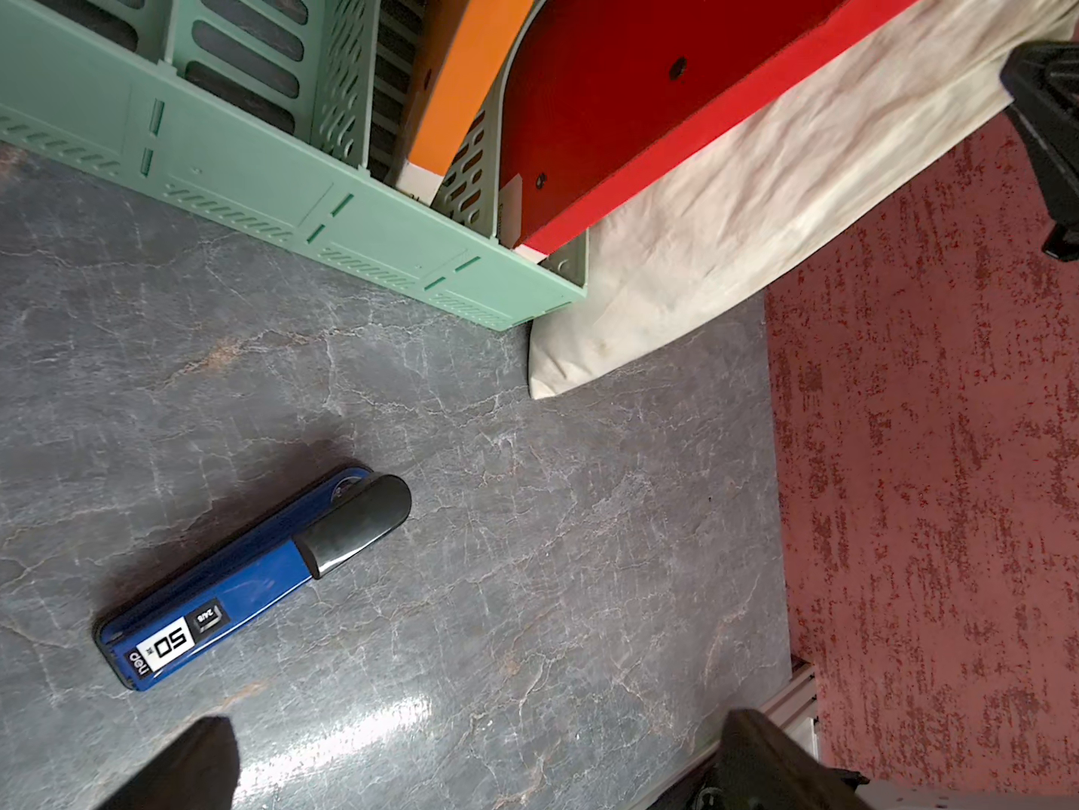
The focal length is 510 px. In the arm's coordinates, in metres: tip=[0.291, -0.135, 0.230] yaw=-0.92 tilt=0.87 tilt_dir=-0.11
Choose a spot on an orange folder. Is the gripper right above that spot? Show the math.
Orange folder: pixel (461, 83)
Going straight down, the gripper lands at: (234, 606)
Offset right in the picture ~ 0.048 m
Offset up in the picture ~ 0.197 m
Picture right, in the arm's axes = (cos(yaw), sin(yaw)) = (cos(-0.92), sin(-0.92)) = (0.606, -0.796)
Picture up, in the arm's axes = (-sin(yaw), cos(yaw)) = (0.796, 0.606)
Move = offset right * picture right + offset up * picture up = 0.048 * (0.606, -0.796) + 0.197 * (0.796, 0.606) = (0.186, 0.081) m
New position = tip + move = (0.291, -0.135) + (0.186, 0.081) = (0.477, -0.054) m
Length of the move = sqrt(0.186**2 + 0.081**2) = 0.203 m
Lined up (within 0.02 m)? 0.203 >= 0.02, so no
